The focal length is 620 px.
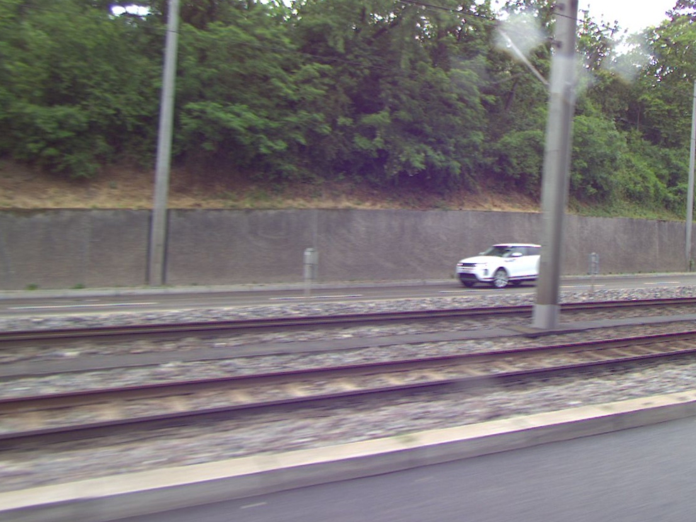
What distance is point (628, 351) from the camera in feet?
27.8

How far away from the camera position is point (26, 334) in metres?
8.84

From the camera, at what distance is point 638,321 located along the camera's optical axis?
482 inches

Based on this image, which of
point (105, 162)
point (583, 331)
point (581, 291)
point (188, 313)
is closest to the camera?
point (583, 331)

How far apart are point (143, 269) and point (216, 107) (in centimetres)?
561

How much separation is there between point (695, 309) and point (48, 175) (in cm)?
1920

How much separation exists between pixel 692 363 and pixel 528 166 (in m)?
23.2

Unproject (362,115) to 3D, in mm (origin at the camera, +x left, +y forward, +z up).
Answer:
(-604, 24465, 5504)

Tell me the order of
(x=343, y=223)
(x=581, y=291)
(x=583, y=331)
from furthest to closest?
(x=343, y=223) > (x=581, y=291) > (x=583, y=331)

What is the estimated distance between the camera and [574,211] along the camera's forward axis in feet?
99.9

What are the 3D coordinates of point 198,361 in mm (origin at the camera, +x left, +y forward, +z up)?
(1866, 8200, -1224)

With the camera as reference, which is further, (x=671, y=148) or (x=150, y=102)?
(x=671, y=148)

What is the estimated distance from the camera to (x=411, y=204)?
2559cm

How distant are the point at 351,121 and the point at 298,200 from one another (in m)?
4.43

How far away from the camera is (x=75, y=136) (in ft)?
68.0

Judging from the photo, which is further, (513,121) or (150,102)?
(513,121)

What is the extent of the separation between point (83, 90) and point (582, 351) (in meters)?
18.9

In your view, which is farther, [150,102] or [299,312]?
[150,102]

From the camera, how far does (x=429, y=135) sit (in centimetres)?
2654

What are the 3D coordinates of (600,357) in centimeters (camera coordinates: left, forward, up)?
(-349, 823, -128)

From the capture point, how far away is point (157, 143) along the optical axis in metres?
19.9

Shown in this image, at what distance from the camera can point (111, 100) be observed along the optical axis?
21.0 m

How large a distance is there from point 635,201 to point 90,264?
101ft
